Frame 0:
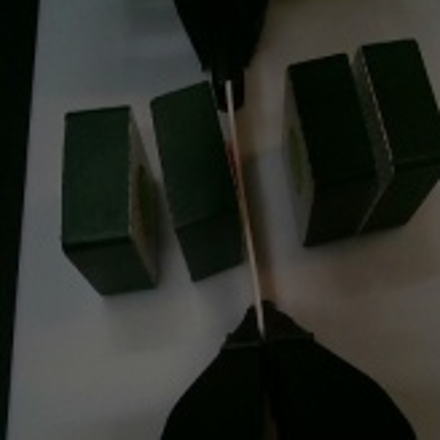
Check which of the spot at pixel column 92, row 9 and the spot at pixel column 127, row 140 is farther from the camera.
spot at pixel column 92, row 9

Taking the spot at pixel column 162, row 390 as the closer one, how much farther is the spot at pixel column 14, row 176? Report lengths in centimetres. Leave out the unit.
3.0

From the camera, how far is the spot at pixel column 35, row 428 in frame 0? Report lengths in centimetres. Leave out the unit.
14.8

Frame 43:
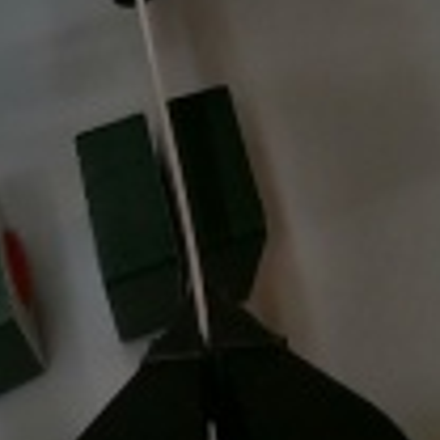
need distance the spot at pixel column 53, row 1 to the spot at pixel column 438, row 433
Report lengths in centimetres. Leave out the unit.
17.1

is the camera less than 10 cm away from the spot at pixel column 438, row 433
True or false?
False.

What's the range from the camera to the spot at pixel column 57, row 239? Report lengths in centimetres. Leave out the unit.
21.2

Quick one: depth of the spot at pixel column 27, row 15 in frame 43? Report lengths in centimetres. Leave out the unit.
24.0

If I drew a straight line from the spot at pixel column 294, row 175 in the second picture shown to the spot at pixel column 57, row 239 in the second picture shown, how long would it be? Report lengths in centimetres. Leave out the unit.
7.9

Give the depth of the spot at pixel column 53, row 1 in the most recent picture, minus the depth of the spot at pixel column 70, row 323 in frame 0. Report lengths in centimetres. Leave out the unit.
8.4

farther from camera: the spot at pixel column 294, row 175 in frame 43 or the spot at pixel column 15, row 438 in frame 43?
spot at pixel column 294, row 175 in frame 43

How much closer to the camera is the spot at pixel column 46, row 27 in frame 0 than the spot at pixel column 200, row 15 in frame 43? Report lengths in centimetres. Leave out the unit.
3.9

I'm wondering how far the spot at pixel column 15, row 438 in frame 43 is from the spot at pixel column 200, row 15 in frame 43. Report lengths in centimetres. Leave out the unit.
12.6

